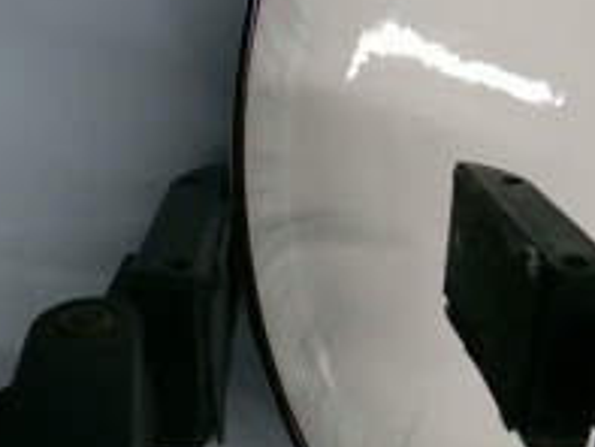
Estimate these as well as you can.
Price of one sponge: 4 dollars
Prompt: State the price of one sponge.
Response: One sponge costs 4 dollars.

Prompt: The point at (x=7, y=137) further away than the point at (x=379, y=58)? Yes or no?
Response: No

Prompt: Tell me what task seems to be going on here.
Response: The gripper seems to be positioned to grasp the edge of a glossy white, dark-rimmed object that looks like a plate.

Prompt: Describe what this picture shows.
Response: Two black gripper fingers straddle the dark rim of a shiny, pale, round object that looks like a plate, resting on a plain grey surface.

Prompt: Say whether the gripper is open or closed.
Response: The gripper is open, with a wide gap between its two black fingers.

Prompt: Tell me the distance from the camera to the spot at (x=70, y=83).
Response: 10.7cm

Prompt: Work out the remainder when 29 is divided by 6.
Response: The remainder is 5.

